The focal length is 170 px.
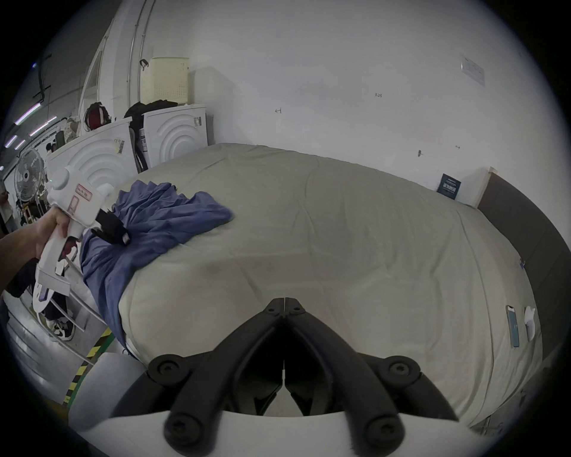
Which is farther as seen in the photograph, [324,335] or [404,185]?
[404,185]

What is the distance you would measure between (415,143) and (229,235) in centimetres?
114.4

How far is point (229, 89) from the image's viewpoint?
99.1cm

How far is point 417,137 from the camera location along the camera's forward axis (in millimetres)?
728

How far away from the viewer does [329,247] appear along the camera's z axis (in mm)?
321

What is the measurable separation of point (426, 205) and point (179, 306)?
0.828 meters

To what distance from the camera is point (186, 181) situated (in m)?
0.532

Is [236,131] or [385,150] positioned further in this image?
[236,131]

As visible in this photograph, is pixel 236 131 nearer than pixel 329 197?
No

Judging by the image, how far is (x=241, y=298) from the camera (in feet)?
0.744

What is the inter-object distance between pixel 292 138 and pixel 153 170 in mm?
895

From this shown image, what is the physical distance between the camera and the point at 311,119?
94.3 cm

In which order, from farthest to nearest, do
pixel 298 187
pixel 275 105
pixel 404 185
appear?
1. pixel 275 105
2. pixel 404 185
3. pixel 298 187

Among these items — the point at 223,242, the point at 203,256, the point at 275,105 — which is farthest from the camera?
the point at 275,105

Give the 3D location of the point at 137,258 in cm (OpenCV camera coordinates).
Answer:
(-27.9, 5.6, 23.5)

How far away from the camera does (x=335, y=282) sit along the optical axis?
259 mm

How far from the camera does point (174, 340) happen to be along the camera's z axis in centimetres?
15.9

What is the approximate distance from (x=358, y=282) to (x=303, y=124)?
106.6 centimetres

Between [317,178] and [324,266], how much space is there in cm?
41.5

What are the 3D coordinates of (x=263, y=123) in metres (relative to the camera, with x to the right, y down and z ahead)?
(-0.159, -0.766, 1.073)

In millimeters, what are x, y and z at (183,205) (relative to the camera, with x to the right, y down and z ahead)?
(-253, -59, 369)

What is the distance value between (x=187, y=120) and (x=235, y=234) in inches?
45.60

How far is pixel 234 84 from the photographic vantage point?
0.951 meters
